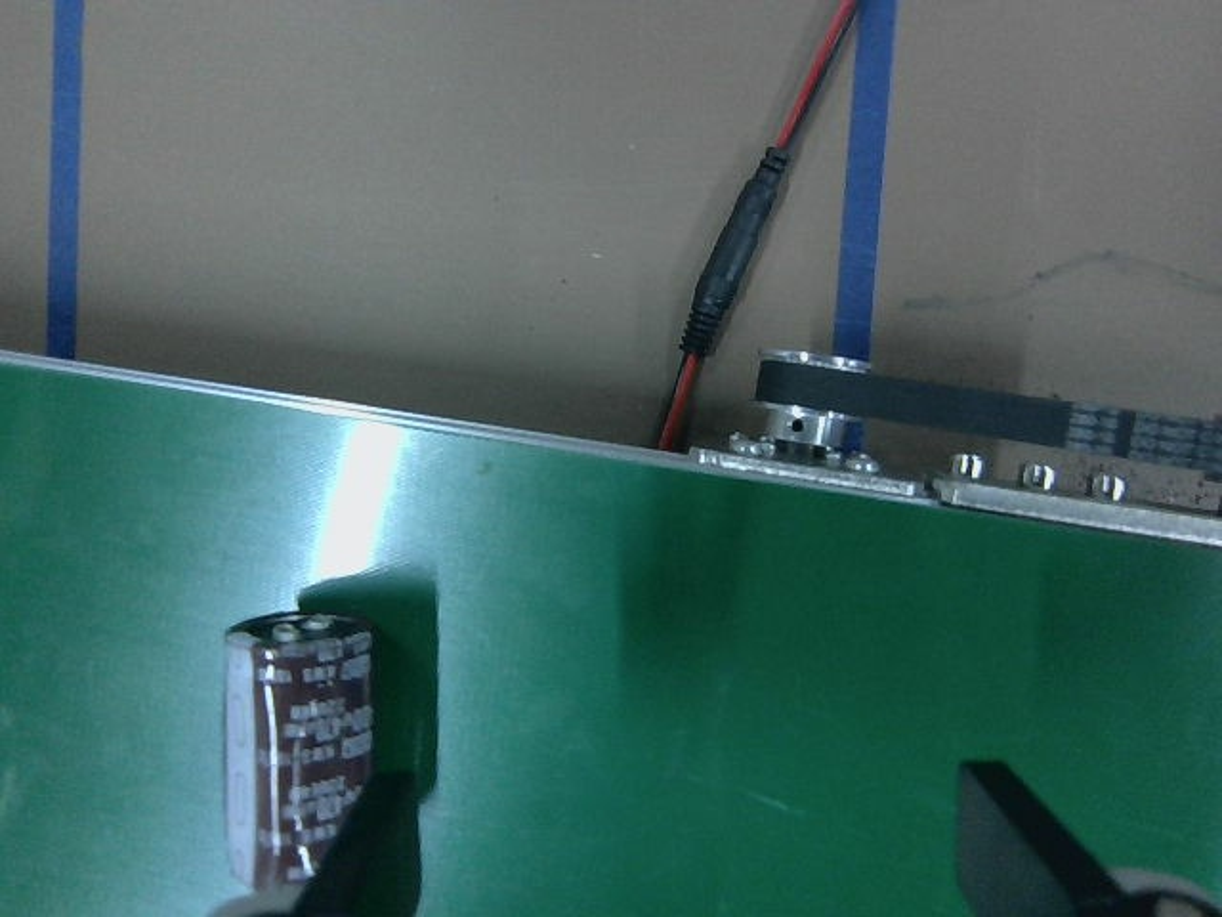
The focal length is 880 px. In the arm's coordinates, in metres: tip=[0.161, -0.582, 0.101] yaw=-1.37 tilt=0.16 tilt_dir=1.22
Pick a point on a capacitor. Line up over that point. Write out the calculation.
Capacitor: pixel (298, 669)
Going straight down, the gripper lands at: (691, 730)
Error right in the image ≈ -0.080 m
Error up in the image ≈ 0.016 m
Image right, in the arm's axes = (cos(yaw), sin(yaw)) = (cos(-1.37), sin(-1.37)) = (0.199, -0.980)
Image up, in the arm's axes = (-sin(yaw), cos(yaw)) = (0.980, 0.199)
Move = error right × image right + error up × image up = -0.080 × (0.199, -0.980) + 0.016 × (0.980, 0.199) = (0.000, 0.082) m
Goal = tip + move = (0.161, -0.582) + (0.000, 0.082) = (0.161, -0.500) m
Length of the move = √(0.000² + 0.082²) = 0.082 m
Lined up before moving (within 0.02 m)? 0.082 ≥ 0.02, so no
